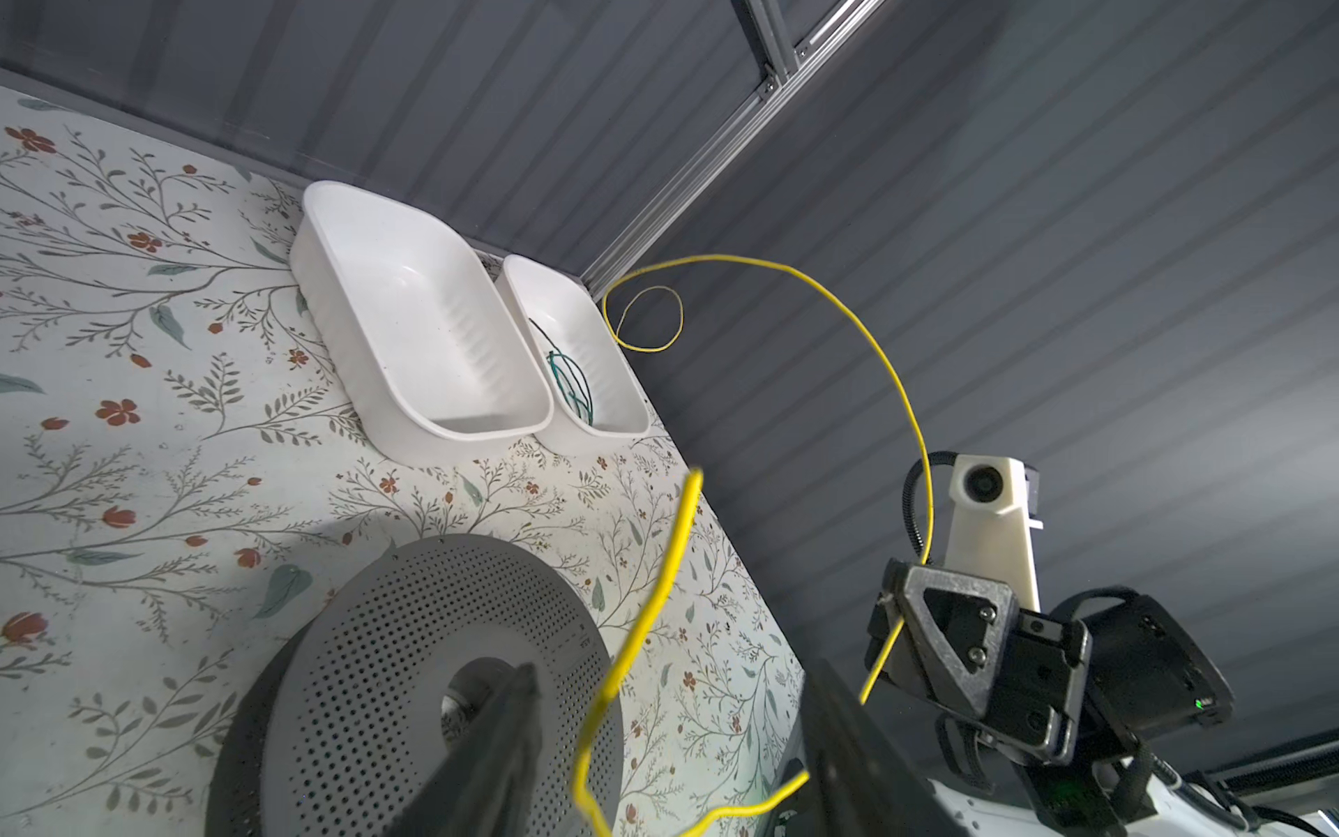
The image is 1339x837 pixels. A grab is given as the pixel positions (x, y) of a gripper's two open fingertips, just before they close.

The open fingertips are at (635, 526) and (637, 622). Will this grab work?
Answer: No

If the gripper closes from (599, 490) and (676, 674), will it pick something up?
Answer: Yes

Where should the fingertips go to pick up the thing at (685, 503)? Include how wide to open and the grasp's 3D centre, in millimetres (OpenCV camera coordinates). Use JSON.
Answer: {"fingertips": [[592, 576], [667, 641]], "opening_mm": 40, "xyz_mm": [-14, 66, 174]}

